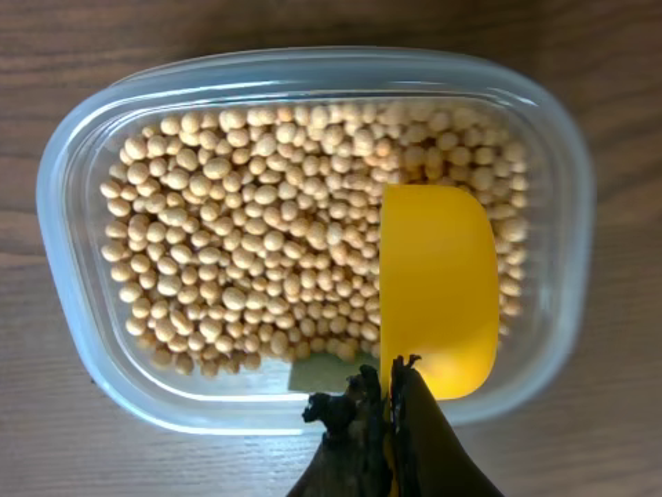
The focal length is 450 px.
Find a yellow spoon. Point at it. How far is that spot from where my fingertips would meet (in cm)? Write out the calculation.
Where the fingertips would meet: at (371, 410), depth ~ 9.5 cm
Yellow spoon: at (439, 280), depth ~ 11.5 cm
Forward = object depth - fingertip depth = 11.5 - 9.5 = 2.0 cm
Right of the fingertips ~ 1.7 cm
Down from the fingertips ~ -2.6 cm
Total distance = sqrt(forward**2 + right**2 + down**2) = sqrt(2.0**2 + 1.7**2 + (-2.6)**2) = 3.7 cm
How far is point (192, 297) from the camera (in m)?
0.153
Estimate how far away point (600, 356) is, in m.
0.232
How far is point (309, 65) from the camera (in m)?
0.118
